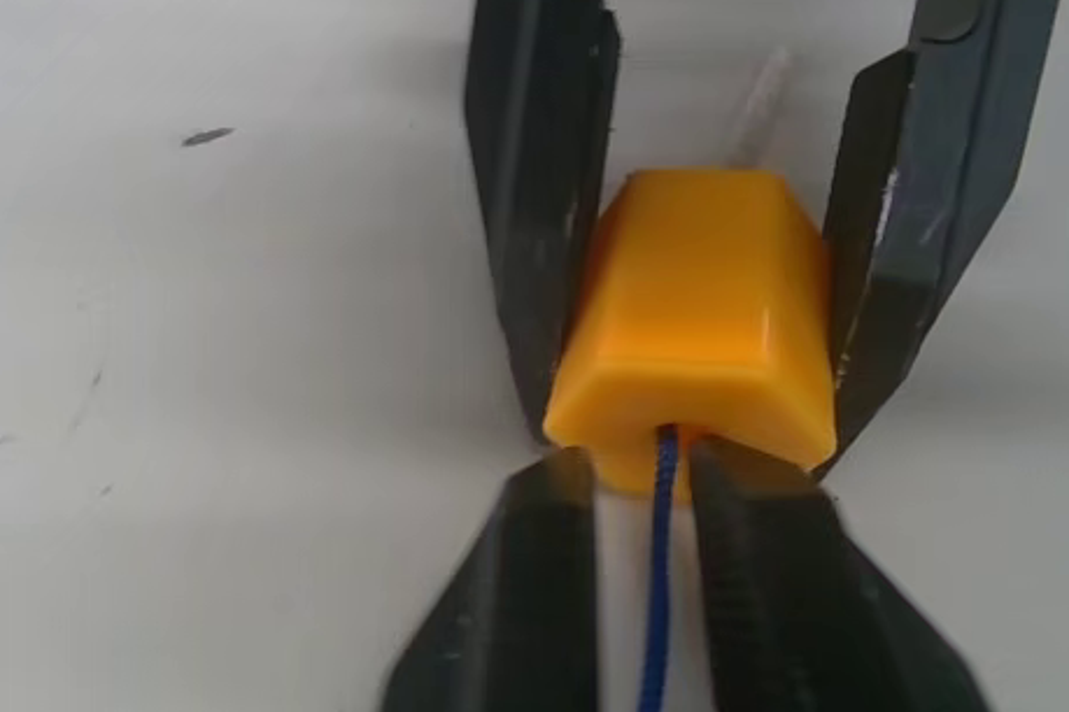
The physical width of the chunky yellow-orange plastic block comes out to 28 millimetres.
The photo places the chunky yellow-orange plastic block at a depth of 94 millimetres.
